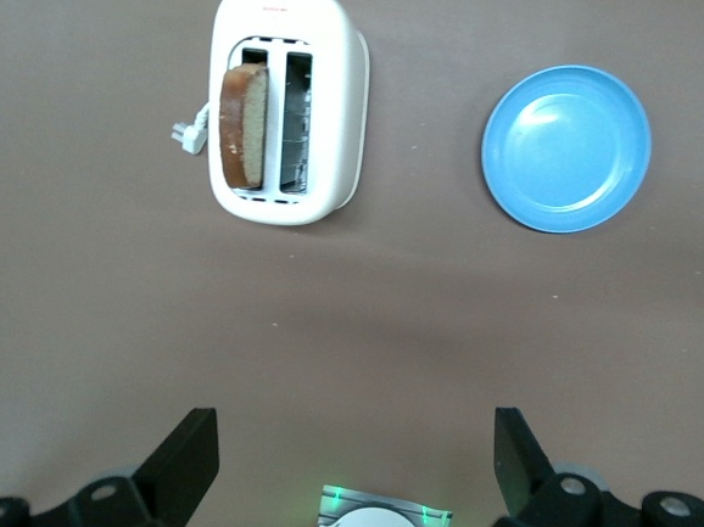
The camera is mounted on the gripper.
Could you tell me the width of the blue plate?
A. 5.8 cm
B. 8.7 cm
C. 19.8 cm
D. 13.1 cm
C

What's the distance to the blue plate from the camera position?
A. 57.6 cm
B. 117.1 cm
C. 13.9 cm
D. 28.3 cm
A

